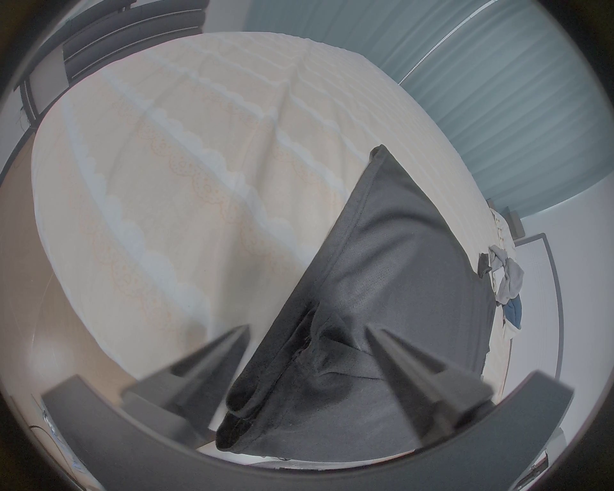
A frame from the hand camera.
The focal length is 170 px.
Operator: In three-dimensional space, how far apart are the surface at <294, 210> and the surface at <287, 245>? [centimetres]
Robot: 2.8
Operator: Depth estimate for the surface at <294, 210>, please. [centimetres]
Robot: 12.6
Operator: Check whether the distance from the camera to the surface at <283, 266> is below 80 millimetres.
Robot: No
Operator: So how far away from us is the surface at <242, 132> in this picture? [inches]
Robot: 4.9
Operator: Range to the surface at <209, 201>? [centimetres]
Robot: 10.0
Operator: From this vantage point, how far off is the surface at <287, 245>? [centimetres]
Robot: 11.7
